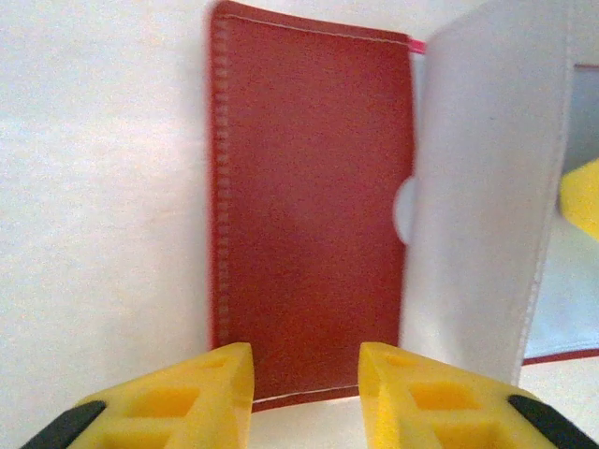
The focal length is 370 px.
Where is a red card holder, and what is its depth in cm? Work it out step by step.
Location: (313, 135)
Opposite edges: (311, 20), (313, 399)
Span in the image = √((313 − 311)² + (399 − 20)²) = 379 px
True span ≈ 11.3 cm
Depth = focal length × true span / span in the image = 370 × 11.3 / 379 = 11.0 cm
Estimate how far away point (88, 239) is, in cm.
9.5
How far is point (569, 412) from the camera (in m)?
0.133
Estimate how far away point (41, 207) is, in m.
0.092
